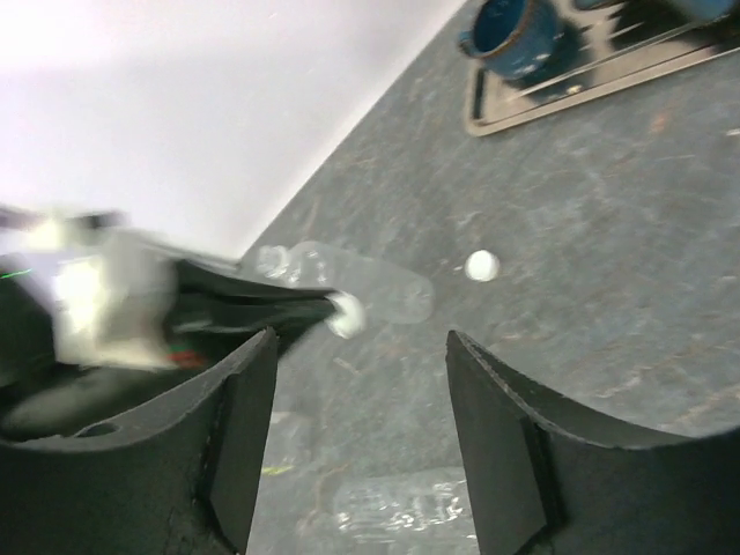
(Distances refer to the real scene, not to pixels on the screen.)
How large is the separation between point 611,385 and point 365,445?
322 millimetres

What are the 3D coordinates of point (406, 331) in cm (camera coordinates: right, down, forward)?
(4.7, 6.5, 56.1)

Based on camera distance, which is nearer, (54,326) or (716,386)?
(54,326)

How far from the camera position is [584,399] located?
371 mm

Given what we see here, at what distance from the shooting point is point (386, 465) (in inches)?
21.29

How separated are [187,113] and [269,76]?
155 millimetres

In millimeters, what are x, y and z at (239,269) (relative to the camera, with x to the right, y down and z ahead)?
(-311, -20, 1098)

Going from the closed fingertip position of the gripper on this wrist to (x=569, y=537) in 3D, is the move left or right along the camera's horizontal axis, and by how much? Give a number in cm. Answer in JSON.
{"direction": "right", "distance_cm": 3.2}

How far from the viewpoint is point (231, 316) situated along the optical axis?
26.3 centimetres

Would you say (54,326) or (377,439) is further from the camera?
(377,439)

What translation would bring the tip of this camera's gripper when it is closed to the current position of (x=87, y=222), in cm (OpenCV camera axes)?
(-13.2, -4.7, 6.5)

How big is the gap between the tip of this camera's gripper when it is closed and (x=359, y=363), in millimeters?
485

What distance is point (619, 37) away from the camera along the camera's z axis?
0.41m

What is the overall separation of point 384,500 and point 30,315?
0.43 m

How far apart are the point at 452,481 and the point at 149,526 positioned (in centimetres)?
44.5

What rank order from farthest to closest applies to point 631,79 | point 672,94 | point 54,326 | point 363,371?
point 363,371 > point 631,79 > point 672,94 > point 54,326

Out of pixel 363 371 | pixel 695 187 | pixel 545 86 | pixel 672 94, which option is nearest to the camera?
pixel 695 187

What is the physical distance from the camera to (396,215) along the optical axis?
0.63 metres

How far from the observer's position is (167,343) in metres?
0.25

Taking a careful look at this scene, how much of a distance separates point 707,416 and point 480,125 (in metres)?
0.36

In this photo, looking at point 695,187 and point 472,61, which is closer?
point 695,187

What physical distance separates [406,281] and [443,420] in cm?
15.6

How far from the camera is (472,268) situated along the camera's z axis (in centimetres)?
47.9

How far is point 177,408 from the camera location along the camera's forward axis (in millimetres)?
86

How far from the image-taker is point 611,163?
1.291ft

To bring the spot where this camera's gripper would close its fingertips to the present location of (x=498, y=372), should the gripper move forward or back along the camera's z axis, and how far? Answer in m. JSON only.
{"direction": "back", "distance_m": 0.044}

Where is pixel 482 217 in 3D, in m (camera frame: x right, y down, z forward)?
(0.127, -0.067, 0.499)
